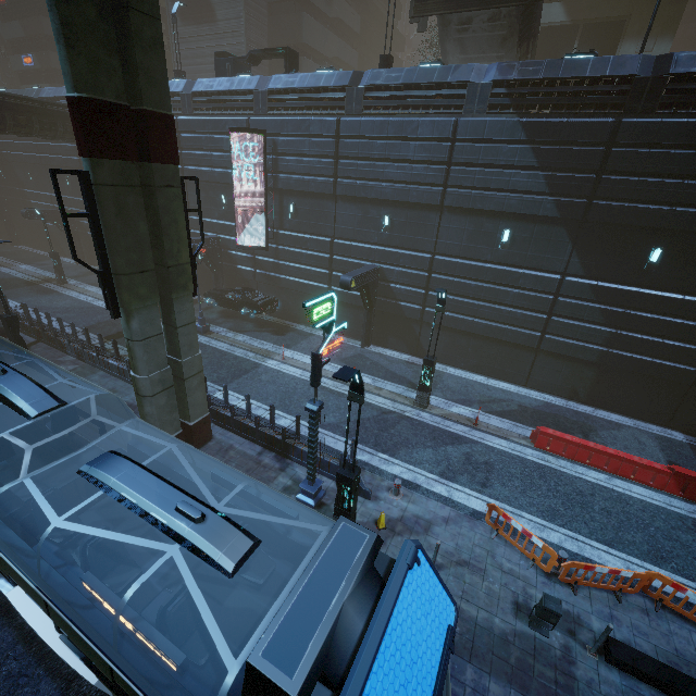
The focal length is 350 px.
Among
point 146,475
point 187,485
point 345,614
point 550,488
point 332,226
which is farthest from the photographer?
point 332,226

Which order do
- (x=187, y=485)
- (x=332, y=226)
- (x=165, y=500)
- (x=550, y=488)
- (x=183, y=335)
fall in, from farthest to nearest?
(x=332, y=226), (x=550, y=488), (x=183, y=335), (x=187, y=485), (x=165, y=500)

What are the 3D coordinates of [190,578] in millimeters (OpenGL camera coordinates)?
(-2014, -2948, -4461)

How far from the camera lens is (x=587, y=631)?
26.8 ft

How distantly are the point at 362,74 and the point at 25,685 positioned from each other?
968 inches

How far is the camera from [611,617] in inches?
335

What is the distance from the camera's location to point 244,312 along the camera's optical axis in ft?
72.5

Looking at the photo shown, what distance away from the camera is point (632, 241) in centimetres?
1423

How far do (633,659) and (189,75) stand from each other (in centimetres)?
4710

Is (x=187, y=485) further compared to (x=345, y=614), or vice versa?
(x=187, y=485)

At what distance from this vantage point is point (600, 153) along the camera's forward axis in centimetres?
1358

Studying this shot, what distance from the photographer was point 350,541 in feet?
15.1

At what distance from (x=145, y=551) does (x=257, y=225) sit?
20487 mm

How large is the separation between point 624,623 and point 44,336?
25.9 meters

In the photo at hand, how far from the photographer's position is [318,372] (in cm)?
895

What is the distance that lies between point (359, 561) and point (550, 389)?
16872 mm

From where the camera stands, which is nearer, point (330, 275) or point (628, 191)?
point (628, 191)

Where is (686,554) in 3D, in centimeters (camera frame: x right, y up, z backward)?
(993, -604, -1020)

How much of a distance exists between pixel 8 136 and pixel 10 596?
43.1m

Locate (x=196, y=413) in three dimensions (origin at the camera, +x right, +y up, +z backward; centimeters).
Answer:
(-521, -226, -1195)

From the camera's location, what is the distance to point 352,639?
383cm

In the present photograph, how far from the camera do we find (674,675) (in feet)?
23.6
